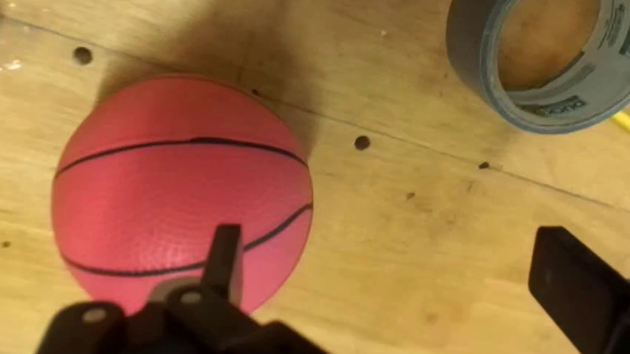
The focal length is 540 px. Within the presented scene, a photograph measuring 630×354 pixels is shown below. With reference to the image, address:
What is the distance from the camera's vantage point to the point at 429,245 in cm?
36.1

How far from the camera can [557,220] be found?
363 mm

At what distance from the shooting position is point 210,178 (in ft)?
0.68

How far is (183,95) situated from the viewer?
0.22 metres

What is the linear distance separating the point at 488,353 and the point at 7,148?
1.173ft

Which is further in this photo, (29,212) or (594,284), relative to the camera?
(29,212)

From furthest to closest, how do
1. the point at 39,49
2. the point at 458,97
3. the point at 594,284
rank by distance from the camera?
the point at 458,97
the point at 39,49
the point at 594,284

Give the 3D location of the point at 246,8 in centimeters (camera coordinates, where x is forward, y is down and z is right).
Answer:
(27.4, -8.6, -3.5)

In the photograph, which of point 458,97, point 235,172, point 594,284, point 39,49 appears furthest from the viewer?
point 458,97

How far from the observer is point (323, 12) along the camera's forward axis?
27.9 centimetres

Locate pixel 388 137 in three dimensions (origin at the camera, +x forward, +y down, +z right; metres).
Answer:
(0.318, -0.023, 0.042)

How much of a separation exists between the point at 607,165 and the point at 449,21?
146 mm

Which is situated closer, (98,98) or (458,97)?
(98,98)

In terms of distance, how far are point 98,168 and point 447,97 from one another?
0.20 metres

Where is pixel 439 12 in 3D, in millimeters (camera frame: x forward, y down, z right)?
(287, -87, 65)

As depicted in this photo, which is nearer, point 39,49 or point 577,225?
point 39,49

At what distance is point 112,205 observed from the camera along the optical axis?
202 mm

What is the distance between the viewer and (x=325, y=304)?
1.234 ft

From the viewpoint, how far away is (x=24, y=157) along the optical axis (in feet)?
0.98

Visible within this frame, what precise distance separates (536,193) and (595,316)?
0.23m

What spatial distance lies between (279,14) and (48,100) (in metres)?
0.13

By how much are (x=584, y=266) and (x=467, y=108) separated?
0.19 metres

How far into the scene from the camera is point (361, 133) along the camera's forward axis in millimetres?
315
